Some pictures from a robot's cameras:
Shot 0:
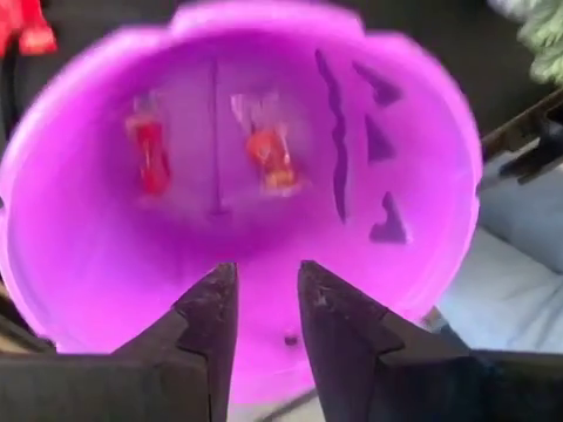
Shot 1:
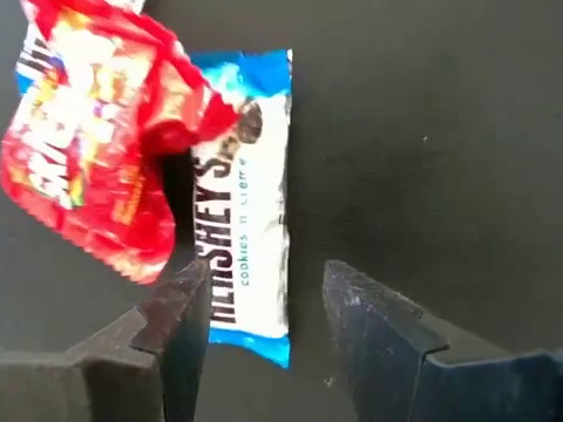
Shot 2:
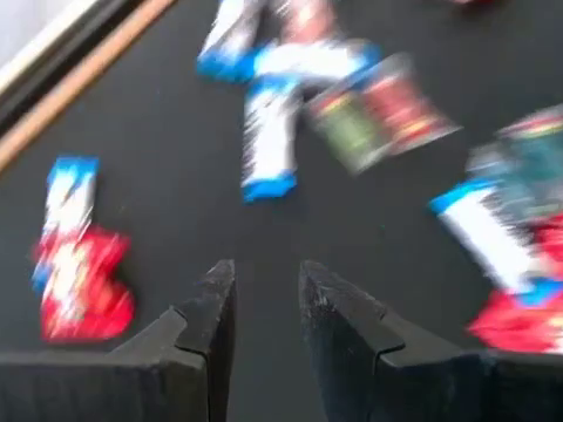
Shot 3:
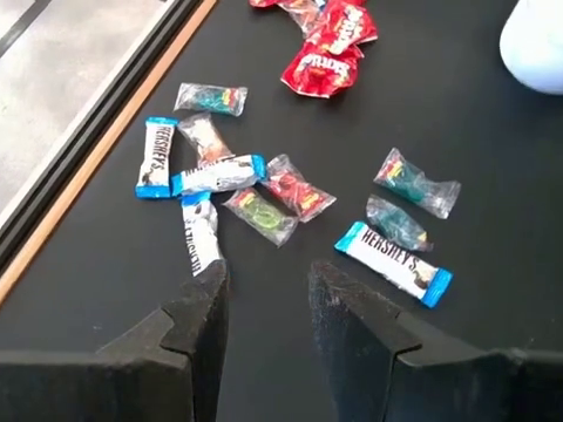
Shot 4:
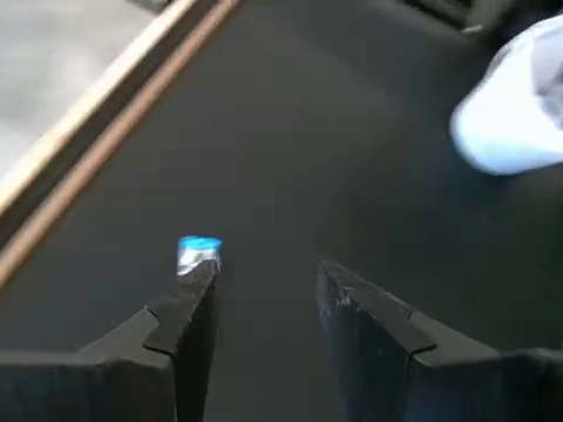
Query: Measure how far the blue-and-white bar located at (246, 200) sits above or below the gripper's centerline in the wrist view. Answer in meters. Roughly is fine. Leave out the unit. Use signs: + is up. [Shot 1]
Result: 0.02
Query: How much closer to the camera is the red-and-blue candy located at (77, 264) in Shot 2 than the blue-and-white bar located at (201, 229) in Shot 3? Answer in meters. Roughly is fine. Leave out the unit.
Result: 0.08
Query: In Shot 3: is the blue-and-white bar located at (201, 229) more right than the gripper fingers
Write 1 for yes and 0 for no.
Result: 0
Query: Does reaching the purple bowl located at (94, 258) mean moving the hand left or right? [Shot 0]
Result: left
